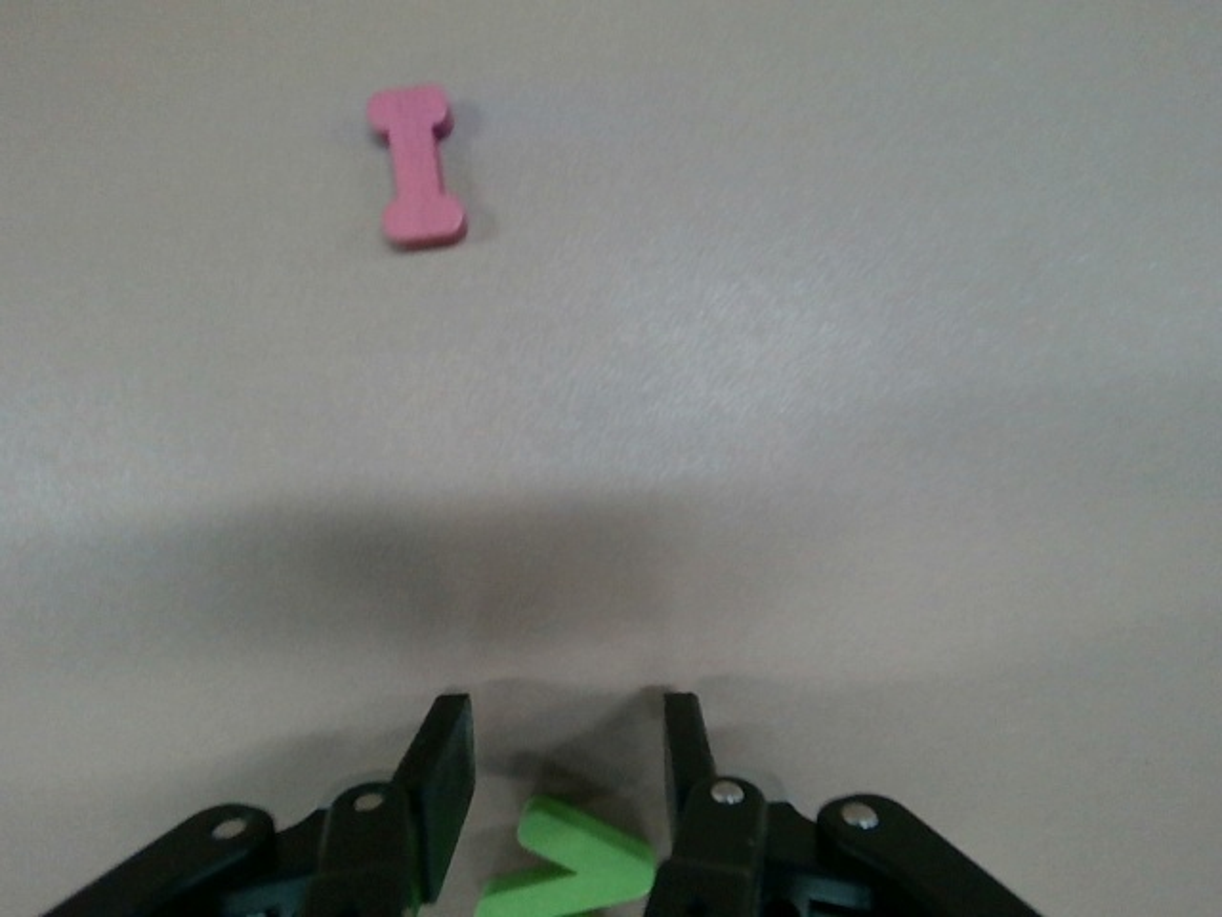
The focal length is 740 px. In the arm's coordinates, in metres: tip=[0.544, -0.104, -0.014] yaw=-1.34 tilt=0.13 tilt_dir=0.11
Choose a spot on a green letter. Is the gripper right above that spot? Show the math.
Green letter: pixel (571, 864)
Spot straight below the gripper: (567, 730)
Offset right in the image ≈ 0.001 m
Offset up in the image ≈ -0.025 m
Image right, in the arm's axes = (cos(yaw), sin(yaw)) = (cos(-1.34), sin(-1.34)) = (0.229, -0.973)
Image up, in the arm's axes = (-sin(yaw), cos(yaw)) = (0.973, 0.229)
Move = offset right × image right + offset up × image up = 0.001 × (0.229, -0.973) + (-0.025) × (0.973, 0.229) = (-0.024, -0.007) m
Target = tip + move = (0.544, -0.104) + (-0.024, -0.007) = (0.520, -0.111) m
Distance to move = √((-0.024)² + (-0.007)²) = 0.025 m
Lined up (within 0.02 m)? 0.025 ≥ 0.02, so no
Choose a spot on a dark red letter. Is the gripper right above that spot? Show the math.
Dark red letter: pixel (419, 167)
Spot straight below the gripper: (567, 730)
Offset right in the image ≈ -0.027 m
Offset up in the image ≈ 0.120 m
Image right, in the arm's axes = (cos(yaw), sin(yaw)) = (cos(-1.34), sin(-1.34)) = (0.229, -0.973)
Image up, in the arm's axes = (-sin(yaw), cos(yaw)) = (0.973, 0.229)
Move = offset right × image right + offset up × image up = -0.027 × (0.229, -0.973) + 0.120 × (0.973, 0.229) = (0.111, 0.054) m
Target = tip + move = (0.544, -0.104) + (0.111, 0.054) = (0.655, -0.050) m
Distance to move = √(0.111² + 0.054²) = 0.123 m
Lined up (within 0.02 m)? 0.123 ≥ 0.02, so no
